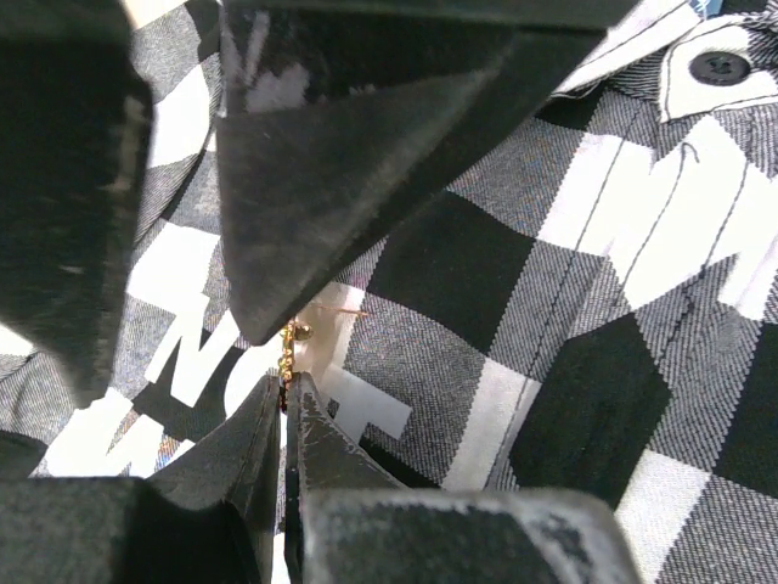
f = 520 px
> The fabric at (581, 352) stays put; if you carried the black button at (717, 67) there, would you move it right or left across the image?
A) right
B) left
B
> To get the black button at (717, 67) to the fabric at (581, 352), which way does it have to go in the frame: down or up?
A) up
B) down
B
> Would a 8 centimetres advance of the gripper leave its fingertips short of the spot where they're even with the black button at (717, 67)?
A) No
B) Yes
A
